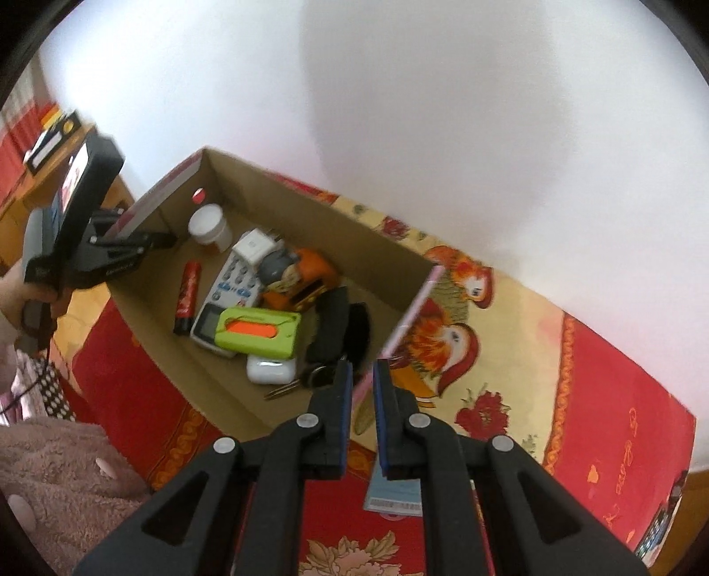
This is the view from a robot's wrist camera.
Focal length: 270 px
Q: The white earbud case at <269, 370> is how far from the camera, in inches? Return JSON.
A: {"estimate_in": 8.5}
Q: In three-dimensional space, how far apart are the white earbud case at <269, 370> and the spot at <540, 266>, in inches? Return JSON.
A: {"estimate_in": 12.8}
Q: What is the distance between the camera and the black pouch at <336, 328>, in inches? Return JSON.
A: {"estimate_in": 8.8}
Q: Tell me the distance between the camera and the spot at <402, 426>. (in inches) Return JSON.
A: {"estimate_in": 3.1}
